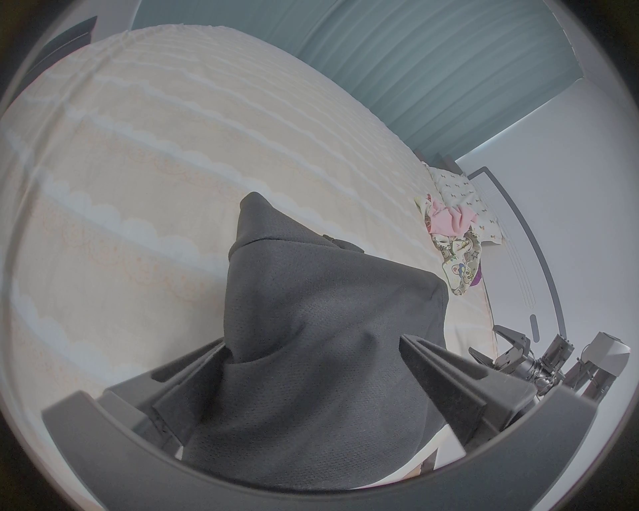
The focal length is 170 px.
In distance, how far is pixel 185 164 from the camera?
0.104 meters

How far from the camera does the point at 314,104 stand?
0.311 metres

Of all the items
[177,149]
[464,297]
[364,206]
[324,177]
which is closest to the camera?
[177,149]

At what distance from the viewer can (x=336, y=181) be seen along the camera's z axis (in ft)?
0.708

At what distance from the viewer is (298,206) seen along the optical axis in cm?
15.8

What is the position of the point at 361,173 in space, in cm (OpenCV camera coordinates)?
(7.3, -14.2, 27.7)

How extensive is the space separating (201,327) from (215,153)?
139 mm

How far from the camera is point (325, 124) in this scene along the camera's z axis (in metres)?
0.288

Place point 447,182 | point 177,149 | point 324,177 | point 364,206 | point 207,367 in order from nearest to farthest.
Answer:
1. point 207,367
2. point 177,149
3. point 324,177
4. point 364,206
5. point 447,182

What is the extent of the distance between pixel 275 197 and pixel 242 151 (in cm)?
6.0

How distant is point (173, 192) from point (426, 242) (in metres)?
0.433

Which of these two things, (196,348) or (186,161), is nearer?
(196,348)

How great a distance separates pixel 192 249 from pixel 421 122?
1.787 meters

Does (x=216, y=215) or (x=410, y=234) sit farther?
(x=410, y=234)

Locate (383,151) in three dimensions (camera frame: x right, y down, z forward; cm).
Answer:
(20.4, -32.9, 47.3)

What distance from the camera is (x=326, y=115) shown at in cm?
31.8

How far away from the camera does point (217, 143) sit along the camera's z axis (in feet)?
0.422

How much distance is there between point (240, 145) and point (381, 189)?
25.3 cm

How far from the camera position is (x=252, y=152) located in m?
0.149

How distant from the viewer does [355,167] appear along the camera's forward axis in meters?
0.273

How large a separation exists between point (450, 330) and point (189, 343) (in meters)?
0.411

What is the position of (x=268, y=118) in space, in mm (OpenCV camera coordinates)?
(-68, -184, 189)

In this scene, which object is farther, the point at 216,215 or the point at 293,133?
the point at 293,133
